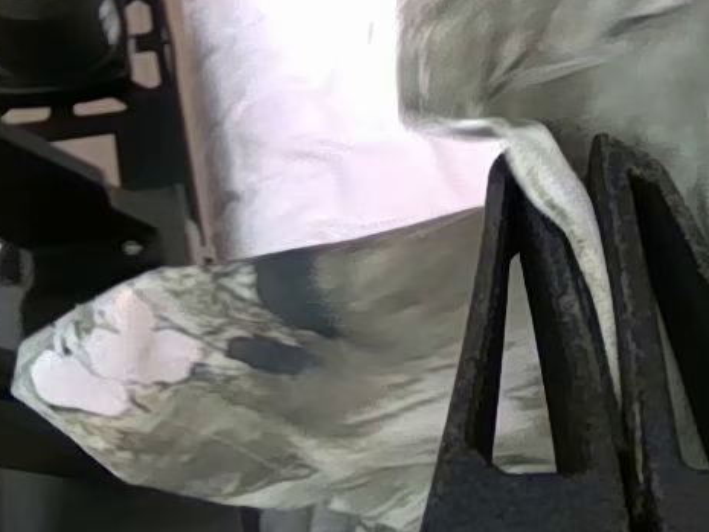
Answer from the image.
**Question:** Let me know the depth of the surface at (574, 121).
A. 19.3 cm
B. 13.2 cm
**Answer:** B

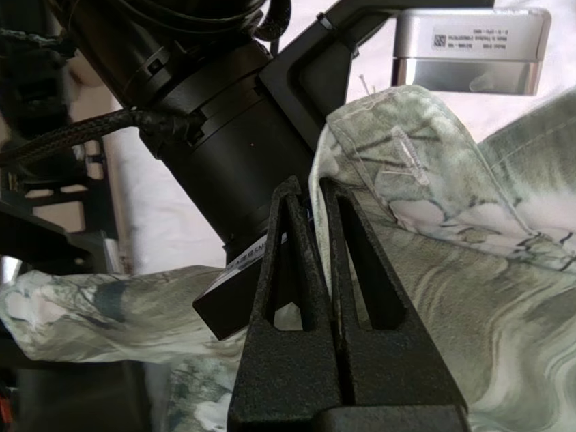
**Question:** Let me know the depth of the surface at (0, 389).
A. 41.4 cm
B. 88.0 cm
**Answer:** A

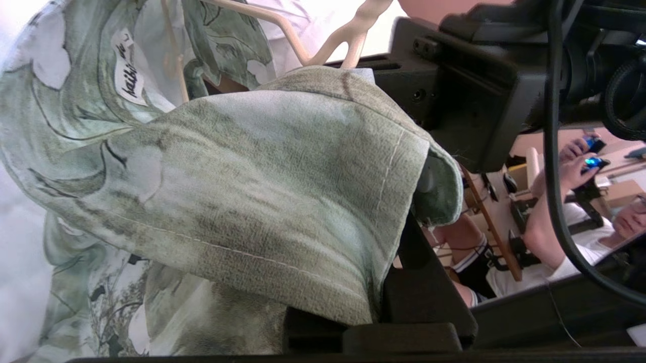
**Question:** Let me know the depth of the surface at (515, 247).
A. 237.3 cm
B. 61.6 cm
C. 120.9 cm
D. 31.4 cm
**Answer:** C

